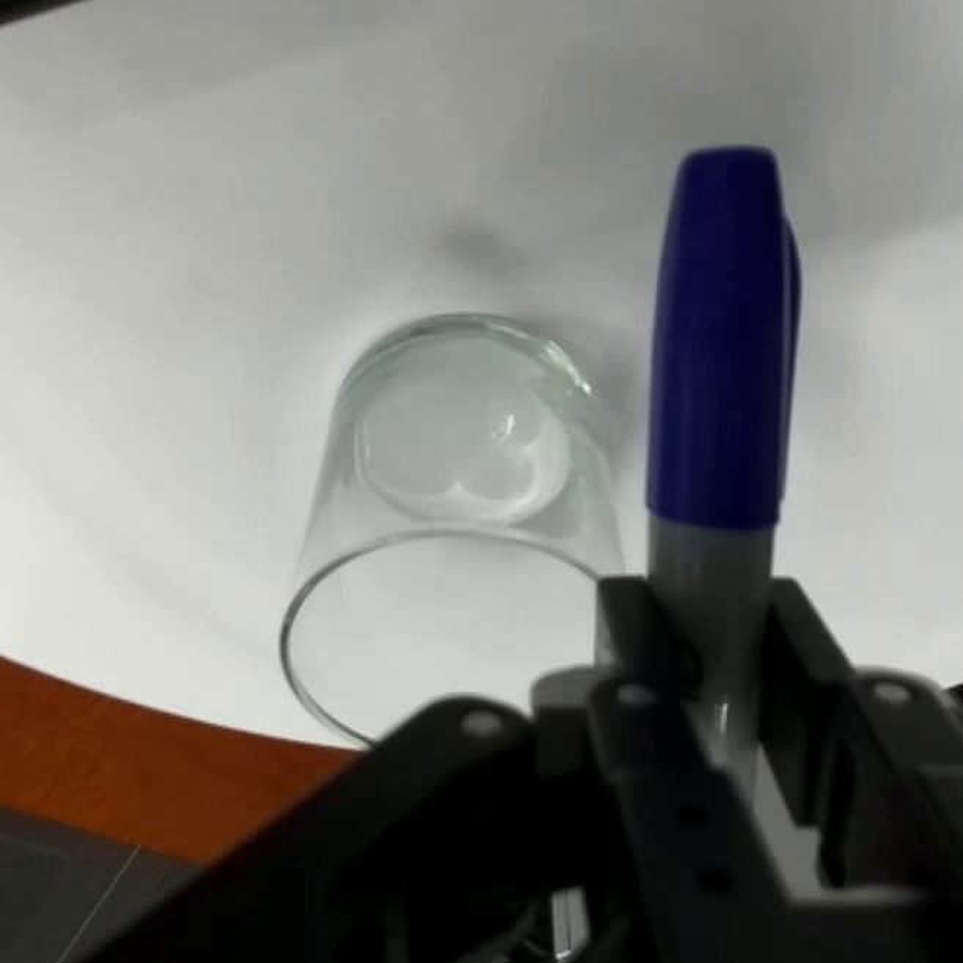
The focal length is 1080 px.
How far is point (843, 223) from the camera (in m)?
0.27
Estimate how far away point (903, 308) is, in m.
0.28
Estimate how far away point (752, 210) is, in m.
0.13
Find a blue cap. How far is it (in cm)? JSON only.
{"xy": [730, 254], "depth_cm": 13.3}
